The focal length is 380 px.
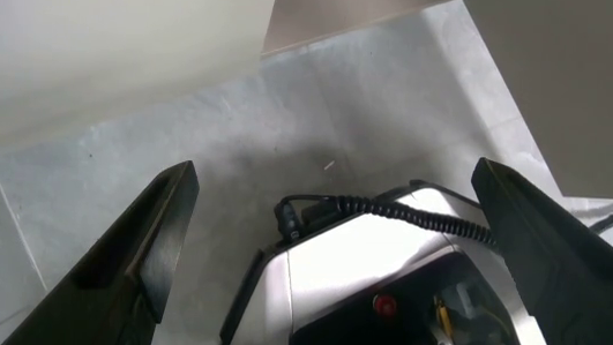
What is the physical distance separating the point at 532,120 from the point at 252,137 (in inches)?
18.51

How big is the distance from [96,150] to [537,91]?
0.702 meters

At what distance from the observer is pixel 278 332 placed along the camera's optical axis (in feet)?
1.462

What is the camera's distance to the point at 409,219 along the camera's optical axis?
454 mm

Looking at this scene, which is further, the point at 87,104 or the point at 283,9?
the point at 283,9

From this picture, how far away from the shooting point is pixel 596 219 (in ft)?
2.674

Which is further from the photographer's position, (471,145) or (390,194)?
(471,145)

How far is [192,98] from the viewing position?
0.640m

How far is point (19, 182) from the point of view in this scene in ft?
1.920

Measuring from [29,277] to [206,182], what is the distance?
0.302 meters

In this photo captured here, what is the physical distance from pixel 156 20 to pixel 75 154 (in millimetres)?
410

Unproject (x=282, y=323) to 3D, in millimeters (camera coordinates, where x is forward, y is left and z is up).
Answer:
(446, 29, -182)

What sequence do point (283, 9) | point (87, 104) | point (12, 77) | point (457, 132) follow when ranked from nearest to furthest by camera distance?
point (12, 77) < point (87, 104) < point (283, 9) < point (457, 132)

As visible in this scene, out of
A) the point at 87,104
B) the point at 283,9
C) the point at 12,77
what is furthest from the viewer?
the point at 283,9

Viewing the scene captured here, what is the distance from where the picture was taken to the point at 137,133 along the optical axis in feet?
2.039

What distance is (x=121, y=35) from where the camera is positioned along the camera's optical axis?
0.966ft

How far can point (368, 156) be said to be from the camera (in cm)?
69.8

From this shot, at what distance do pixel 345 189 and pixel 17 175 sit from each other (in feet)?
1.750

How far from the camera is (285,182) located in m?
0.669

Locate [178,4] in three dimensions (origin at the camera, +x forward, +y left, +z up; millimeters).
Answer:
(282, 94, 124)

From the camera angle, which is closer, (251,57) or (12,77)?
(12,77)

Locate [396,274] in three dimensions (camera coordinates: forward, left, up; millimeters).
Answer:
(461, -112, -126)

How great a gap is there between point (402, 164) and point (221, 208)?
13.47 inches
